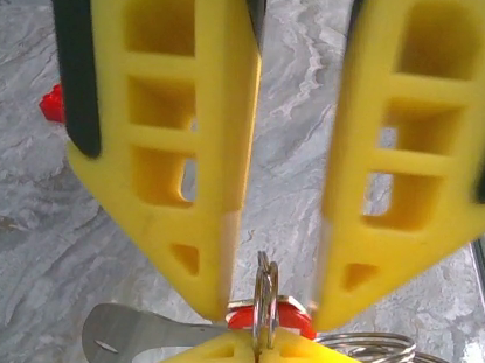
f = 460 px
### Going to the flat metal blade at 131,335 after the red-tagged key at 271,315, would the gripper head right or left?
left

### Does the flat metal blade at 131,335 fail to be farther from the camera than the red-tagged key at 271,315?
no

### Suppose a laser rangefinder on the camera measures both. Which reflection returns sooner, the red-tagged key at 271,315 or the flat metal blade at 131,335?
the red-tagged key

### If someone looked at this image through the back of the sheet, on which side of the red-tagged key at 271,315 would they see the flat metal blade at 131,335, left or right?
right

